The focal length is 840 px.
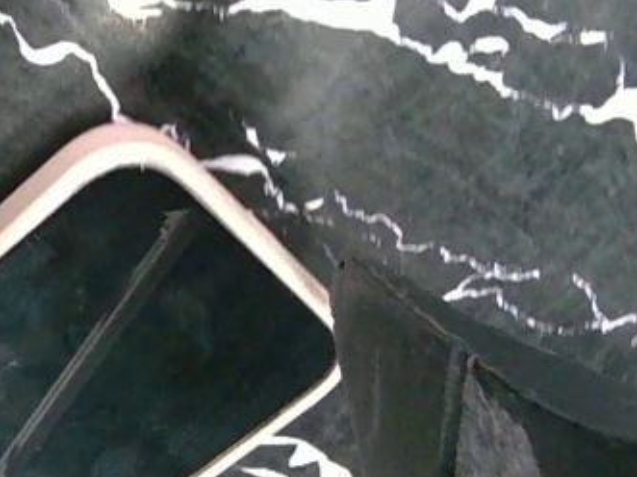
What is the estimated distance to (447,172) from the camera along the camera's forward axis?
170mm

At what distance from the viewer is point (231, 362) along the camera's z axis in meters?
0.164

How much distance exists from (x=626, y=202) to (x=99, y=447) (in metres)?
0.119

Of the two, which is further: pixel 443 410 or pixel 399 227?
pixel 399 227

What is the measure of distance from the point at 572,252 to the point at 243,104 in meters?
0.084

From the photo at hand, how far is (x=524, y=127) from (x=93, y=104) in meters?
0.083

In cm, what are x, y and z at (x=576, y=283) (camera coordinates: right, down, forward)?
(5.4, 0.9, 19.8)

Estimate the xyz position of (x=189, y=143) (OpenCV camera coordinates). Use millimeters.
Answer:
(-23, -17, 147)

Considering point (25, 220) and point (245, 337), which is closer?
point (25, 220)

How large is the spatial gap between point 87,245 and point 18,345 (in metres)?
0.024

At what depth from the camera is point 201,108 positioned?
14.5 cm

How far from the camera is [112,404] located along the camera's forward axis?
0.523 ft

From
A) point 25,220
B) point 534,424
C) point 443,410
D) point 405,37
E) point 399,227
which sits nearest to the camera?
point 534,424

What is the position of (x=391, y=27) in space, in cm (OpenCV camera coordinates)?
(1.2, -3.7, 14.9)

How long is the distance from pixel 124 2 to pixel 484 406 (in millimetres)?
81

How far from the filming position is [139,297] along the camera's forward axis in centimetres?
14.8

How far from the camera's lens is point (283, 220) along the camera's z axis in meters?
0.163

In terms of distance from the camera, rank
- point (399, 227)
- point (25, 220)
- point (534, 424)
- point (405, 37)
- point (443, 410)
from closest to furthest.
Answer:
point (534, 424) → point (443, 410) → point (25, 220) → point (405, 37) → point (399, 227)

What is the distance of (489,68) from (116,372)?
0.089m

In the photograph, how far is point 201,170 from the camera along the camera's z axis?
0.140 m

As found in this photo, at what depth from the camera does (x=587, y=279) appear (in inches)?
7.81

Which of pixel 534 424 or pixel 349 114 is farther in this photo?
pixel 349 114

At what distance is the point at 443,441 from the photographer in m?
0.104
